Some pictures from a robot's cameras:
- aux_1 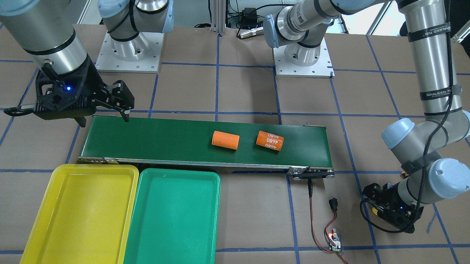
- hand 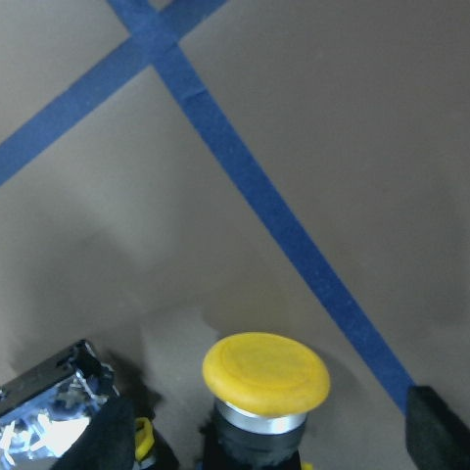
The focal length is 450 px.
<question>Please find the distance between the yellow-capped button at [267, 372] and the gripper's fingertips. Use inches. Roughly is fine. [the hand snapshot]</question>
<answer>The gap is 1 inch.</answer>
